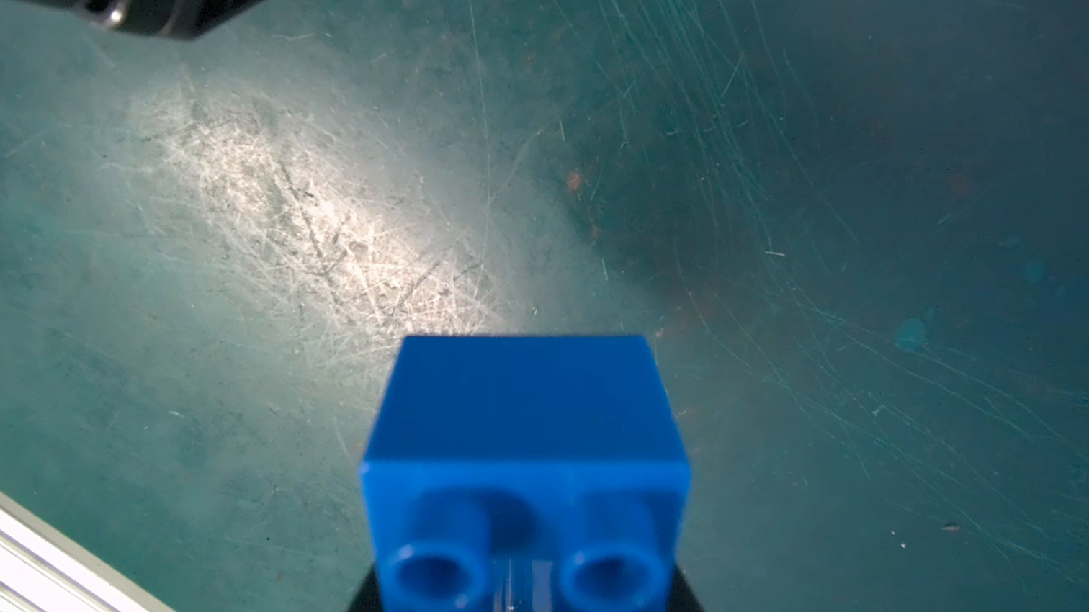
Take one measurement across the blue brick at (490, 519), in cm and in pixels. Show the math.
Physical size ≈ 4.0 cm
Edge pixels: (369, 519), (680, 519)
Apparent size = 680 − 369 = 311 px
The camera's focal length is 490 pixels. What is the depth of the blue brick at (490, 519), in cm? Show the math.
Distance = focal length × physical size / apparent size = 490 × 4.0 / 311 = 6.3 cm
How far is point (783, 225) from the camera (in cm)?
17.8
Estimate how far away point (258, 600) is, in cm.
24.2
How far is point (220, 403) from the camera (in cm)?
21.2
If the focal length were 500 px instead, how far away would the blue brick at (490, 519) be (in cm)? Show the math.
Distance = focal length × physical size / apparent size = 500 × 4.0 / 311 = 6.4 cm
